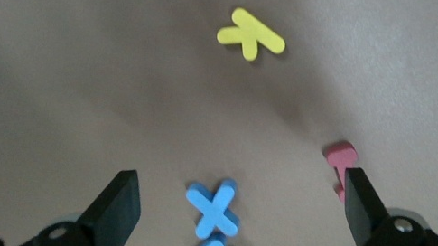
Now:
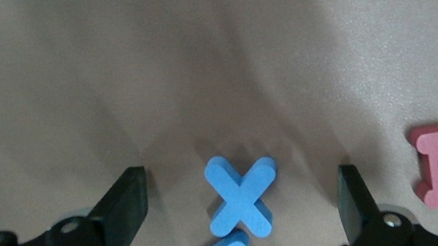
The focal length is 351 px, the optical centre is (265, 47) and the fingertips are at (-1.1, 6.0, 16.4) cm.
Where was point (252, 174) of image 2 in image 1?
[219, 192]
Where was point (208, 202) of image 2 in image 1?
[193, 216]
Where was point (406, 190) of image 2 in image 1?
[331, 193]
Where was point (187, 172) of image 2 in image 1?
[173, 196]
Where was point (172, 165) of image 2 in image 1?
[164, 192]
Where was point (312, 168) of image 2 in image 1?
[262, 183]
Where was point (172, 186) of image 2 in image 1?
[164, 207]
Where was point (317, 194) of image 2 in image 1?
[269, 202]
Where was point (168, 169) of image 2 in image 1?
[158, 195]
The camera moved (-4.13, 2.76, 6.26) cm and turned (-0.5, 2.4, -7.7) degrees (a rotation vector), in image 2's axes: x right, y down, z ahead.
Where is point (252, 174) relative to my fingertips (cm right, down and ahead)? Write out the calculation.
In image 1: (219, 192)
Lens distortion: small
Without the rotation = (219, 192) rotated by (0.5, -2.4, 7.7) degrees = (185, 181)
Parallax in x = 185 - 252 = -67 px
Pixels from centre = 185 - 265 = -80 px
Depth = (focal length * move right - pixels from centre * move ahead) / parallax = (351 * (-4.13) - (-80) * 6.26) / (-67) = (-1449.63 - (-500.8)) / (-67) = -948.83 / (-67) = 14.2 cm
Right of the camera = (x - centre x) * depth / focal length = (252 - 265) * 14.2 / 351 = -0.5 cm
Down from the camera = (y - centre y) * depth / focal length = (174 - 47) * 14.2 / 351 = 5.1 cm
Offset = (right, down, depth) - fingertips = (-0.5, 5.1, 14.2) - (-1.1, 6.0, 16.4) = (0.6, -0.9, -2.2) cm
Between the fingers? maybe
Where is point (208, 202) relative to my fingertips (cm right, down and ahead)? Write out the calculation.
In image 1: (193, 216)
Lens distortion: small
Without the rotation = (193, 216) rotated by (0.5, -2.4, 7.7) degrees = (156, 202)
Parallax in x = 156 - 208 = -52 px
Pixels from centre = 156 - 265 = -109 px
Depth = (focal length * move right - pixels from centre * move ahead) / parallax = (351 * (-4.13) - (-109) * 6.26) / (-52) = (-1449.63 - (-682.34)) / (-52) = -767.29 / (-52) = 14.8 cm
Right of the camera = (x - centre x) * depth / focal length = (208 - 265) * 14.8 / 351 = -2.4 cm
Down from the camera = (y - centre y) * depth / focal length = (202 - 47) * 14.8 / 351 = 6.5 cm
Offset = (right, down, depth) - fingertips = (-2.4, 6.5, 14.8) - (-1.1, 6.0, 16.4) = (-1.3, 0.5, -1.6) cm
Between the fingers? yes
